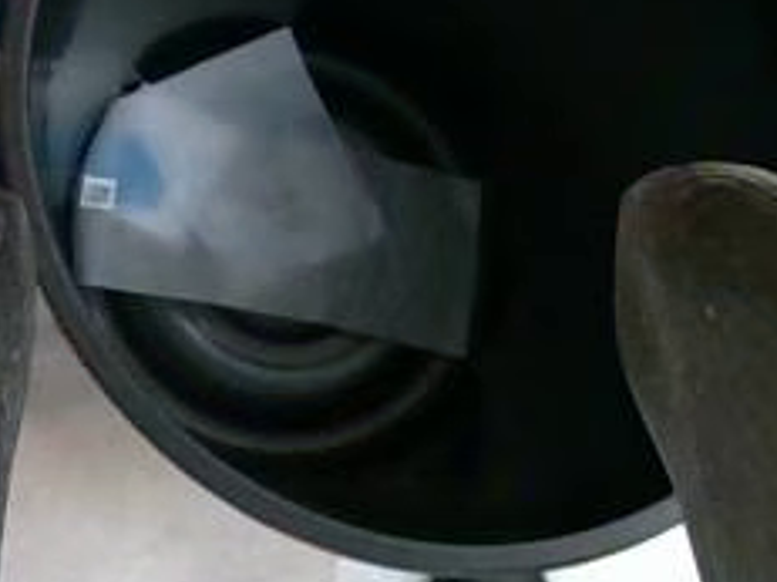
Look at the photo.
need width of the white paper scrap seen at (267,200)
A) 0.032 m
B) 0.064 m
C) 0.129 m
Answer: C
How long would the white paper scrap seen at (267,200) be if I held it up to a ruler?
A) 0.330 m
B) 0.201 m
C) 0.542 m
Answer: B
